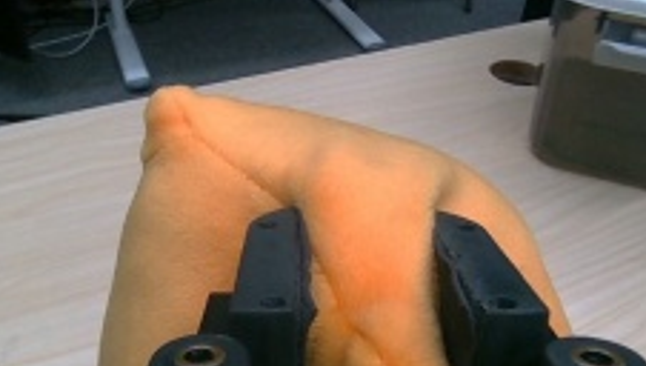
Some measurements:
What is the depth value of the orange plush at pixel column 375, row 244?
0.10 m from the camera.
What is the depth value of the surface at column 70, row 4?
2.15 m from the camera.
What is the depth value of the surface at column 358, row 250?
0.10 m from the camera.
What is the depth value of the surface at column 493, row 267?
0.09 m from the camera.
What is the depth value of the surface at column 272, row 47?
2.05 m from the camera.
